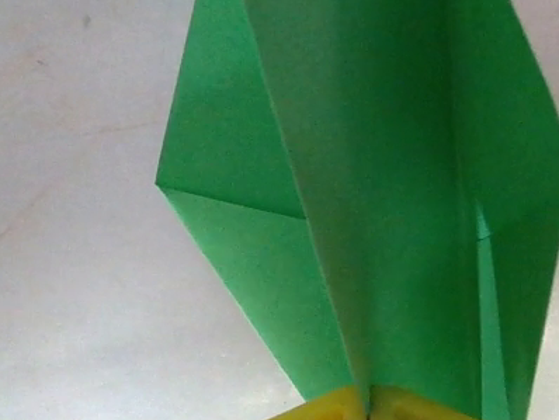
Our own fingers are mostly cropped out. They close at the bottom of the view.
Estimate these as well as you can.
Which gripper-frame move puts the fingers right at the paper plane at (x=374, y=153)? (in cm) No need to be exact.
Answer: right 0, up 4, forward 3
